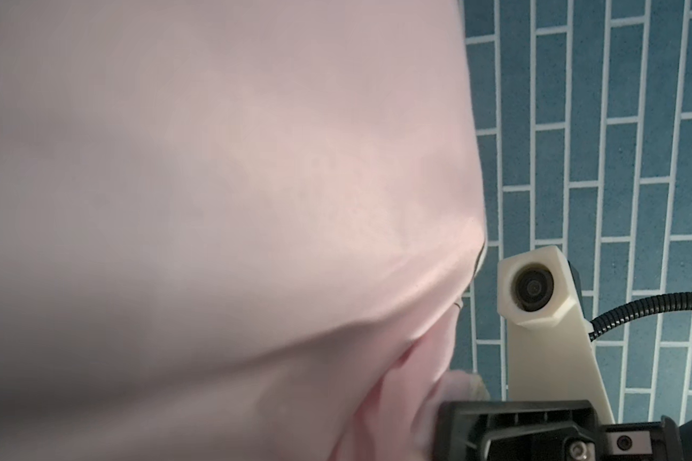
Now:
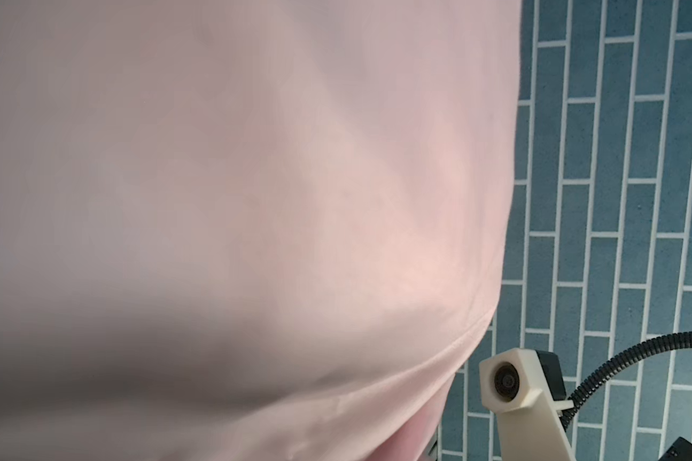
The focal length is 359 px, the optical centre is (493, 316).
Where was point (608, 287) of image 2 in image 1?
[590, 242]
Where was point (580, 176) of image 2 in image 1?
[553, 119]
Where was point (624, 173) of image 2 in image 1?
[603, 112]
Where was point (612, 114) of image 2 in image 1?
[586, 44]
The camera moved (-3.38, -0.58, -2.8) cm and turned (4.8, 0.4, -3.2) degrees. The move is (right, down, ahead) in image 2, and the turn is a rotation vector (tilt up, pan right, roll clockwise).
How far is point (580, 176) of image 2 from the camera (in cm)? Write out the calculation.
Match in image 1: (553, 119)
Lens distortion: small, but non-square pixels can throw off triangulation
Depth by eye ≈ 46.5 cm
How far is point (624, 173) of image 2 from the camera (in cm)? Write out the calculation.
Match in image 1: (603, 112)
Lens distortion: small, but non-square pixels can throw off triangulation
Depth by eye ≈ 45.7 cm
